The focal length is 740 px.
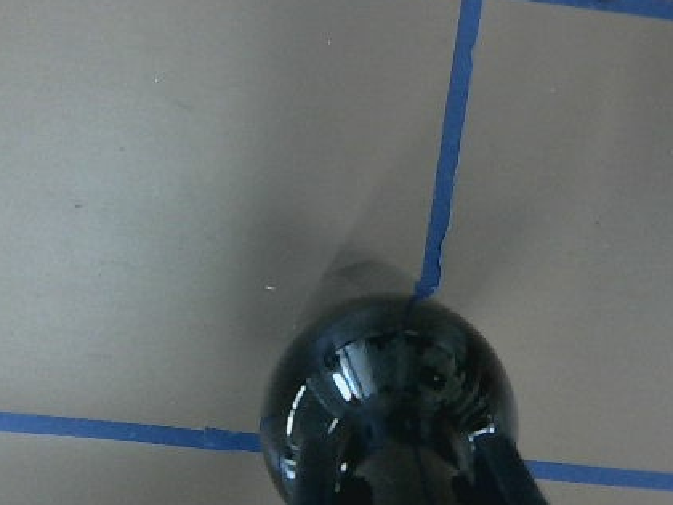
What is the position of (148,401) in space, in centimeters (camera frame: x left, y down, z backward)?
(9.4, 7.5, -37.9)

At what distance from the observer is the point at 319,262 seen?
0.368 metres

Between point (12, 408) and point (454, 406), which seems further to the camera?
point (12, 408)

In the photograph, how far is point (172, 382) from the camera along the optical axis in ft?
1.239

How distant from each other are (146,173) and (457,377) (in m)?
0.207

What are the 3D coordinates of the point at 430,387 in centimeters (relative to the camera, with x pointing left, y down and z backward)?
(-2.5, 3.6, -20.0)

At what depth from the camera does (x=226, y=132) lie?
1.160 feet

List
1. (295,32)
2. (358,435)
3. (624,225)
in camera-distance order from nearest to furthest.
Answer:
(358,435) → (295,32) → (624,225)

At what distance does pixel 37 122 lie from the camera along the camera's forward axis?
350 millimetres

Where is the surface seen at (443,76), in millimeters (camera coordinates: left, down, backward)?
(-51, -84, -351)

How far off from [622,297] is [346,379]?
22.3cm

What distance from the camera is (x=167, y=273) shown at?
1.203ft

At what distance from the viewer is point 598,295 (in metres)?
0.375

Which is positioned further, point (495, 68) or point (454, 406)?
point (495, 68)

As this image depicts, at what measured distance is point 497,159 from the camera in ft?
1.181

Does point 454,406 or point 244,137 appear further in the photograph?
point 244,137

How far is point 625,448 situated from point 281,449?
24.9 centimetres

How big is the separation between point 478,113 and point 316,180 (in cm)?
8.5

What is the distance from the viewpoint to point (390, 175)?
360 mm

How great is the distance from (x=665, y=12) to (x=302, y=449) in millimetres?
298

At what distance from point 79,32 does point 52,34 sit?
13 mm

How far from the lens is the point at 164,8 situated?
34.1cm

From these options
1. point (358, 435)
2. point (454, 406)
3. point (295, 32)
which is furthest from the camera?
point (295, 32)
